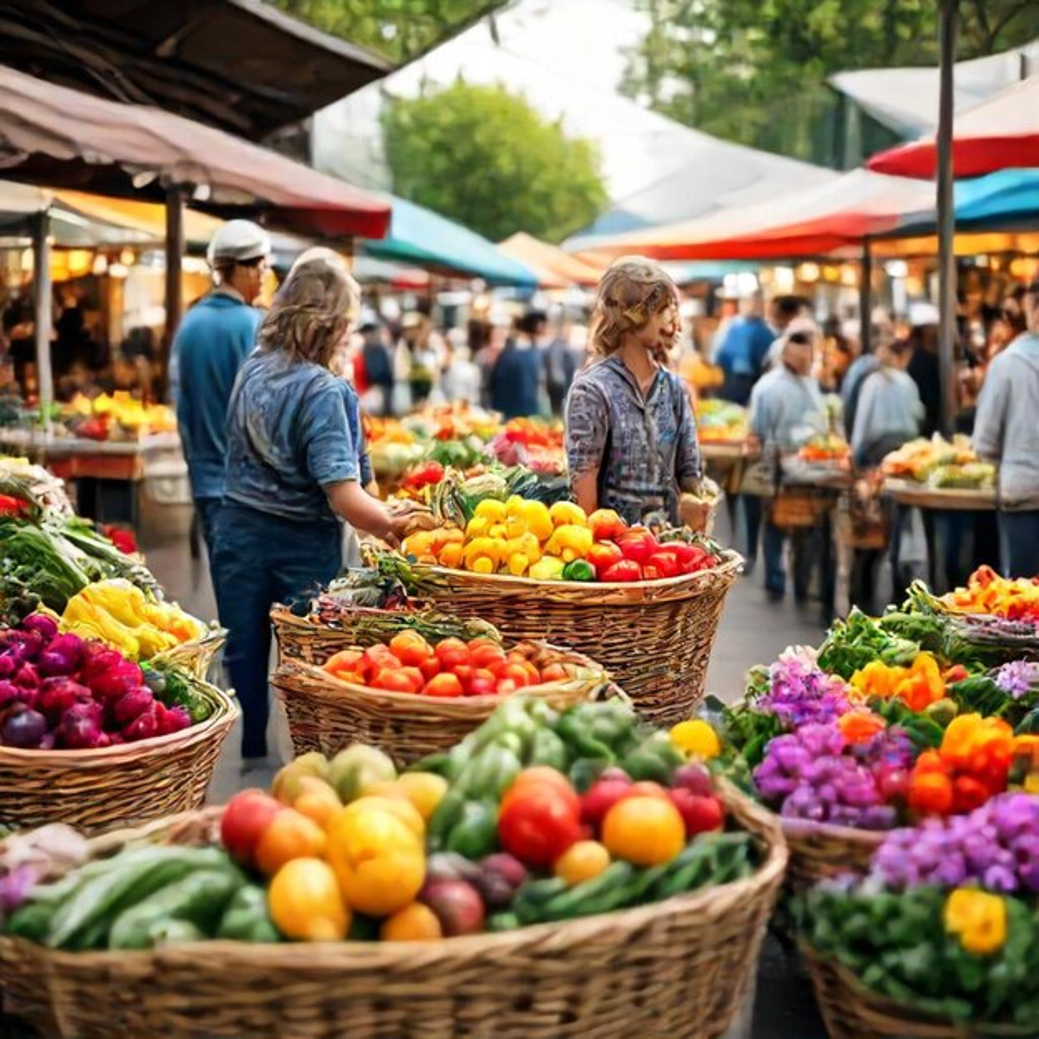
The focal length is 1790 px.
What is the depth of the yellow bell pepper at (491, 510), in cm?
569.9
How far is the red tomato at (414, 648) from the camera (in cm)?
452.7
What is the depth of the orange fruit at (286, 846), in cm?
289.3
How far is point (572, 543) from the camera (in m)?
5.42
